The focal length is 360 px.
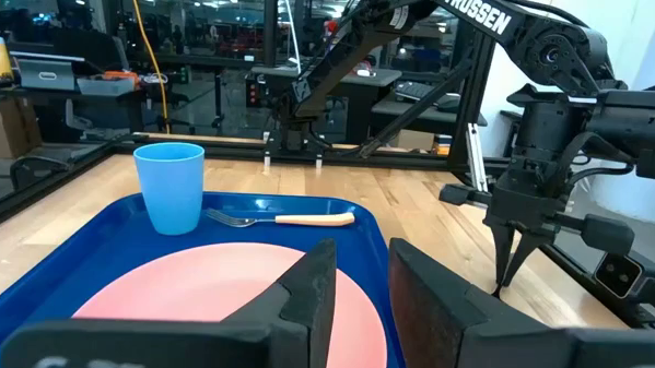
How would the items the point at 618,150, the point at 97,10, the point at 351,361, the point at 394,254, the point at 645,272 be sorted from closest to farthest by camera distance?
the point at 394,254
the point at 351,361
the point at 618,150
the point at 645,272
the point at 97,10

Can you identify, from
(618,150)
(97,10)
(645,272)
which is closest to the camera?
(618,150)

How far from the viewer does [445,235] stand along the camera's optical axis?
1.687 ft

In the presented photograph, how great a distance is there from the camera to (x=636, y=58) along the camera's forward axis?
2.77 meters

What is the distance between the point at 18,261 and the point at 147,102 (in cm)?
222.0

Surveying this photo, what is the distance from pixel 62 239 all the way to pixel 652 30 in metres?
3.76

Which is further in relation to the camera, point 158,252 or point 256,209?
point 256,209

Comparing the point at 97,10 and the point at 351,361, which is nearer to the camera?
the point at 351,361

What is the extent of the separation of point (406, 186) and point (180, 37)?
333.0 centimetres

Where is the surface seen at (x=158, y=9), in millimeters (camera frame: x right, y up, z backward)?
(-1566, 1615, -3273)

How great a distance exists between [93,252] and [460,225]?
49.8 centimetres

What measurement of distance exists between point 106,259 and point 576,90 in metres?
0.51

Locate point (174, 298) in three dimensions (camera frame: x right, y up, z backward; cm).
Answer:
(-14.6, -11.0, -33.4)

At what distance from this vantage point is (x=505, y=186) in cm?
35.3

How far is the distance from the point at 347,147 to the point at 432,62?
3.18 meters

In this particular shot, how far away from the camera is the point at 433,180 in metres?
0.74

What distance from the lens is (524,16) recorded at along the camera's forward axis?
1.189ft

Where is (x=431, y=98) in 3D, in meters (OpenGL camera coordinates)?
(0.231, 0.189, -0.790)

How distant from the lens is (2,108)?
2.48m

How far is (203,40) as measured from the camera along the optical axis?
11.000 feet

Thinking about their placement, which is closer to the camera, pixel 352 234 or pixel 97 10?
pixel 352 234

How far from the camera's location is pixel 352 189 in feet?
2.15

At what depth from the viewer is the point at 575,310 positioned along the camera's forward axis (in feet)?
1.25
